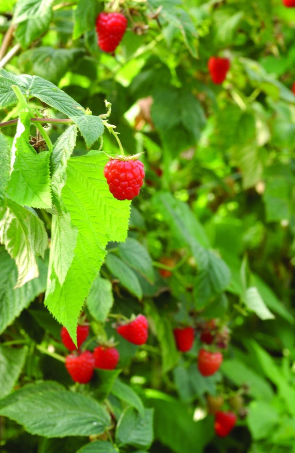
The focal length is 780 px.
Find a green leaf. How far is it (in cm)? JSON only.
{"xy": [89, 237], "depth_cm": 40.9}
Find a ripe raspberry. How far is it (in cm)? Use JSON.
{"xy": [124, 178], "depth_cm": 39.0}
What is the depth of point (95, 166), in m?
0.407
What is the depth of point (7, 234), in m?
0.441
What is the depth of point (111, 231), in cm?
41.6
